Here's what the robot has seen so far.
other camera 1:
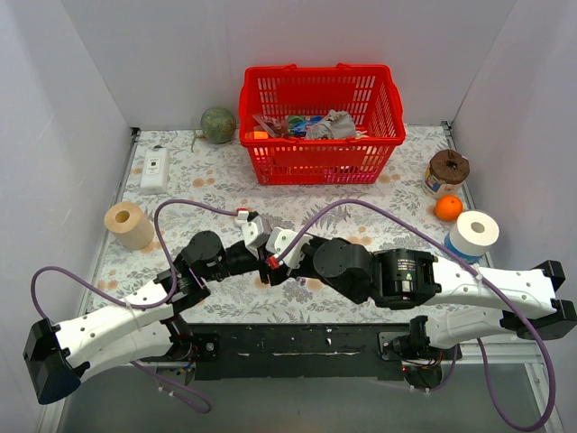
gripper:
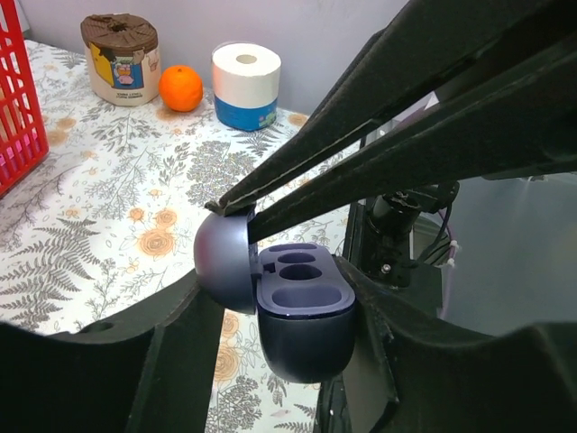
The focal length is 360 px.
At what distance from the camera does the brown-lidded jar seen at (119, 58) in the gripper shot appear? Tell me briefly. Looks like 55.2 centimeters.
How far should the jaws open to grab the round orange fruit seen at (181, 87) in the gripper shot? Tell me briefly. About 7.4 centimeters, judging by the image.
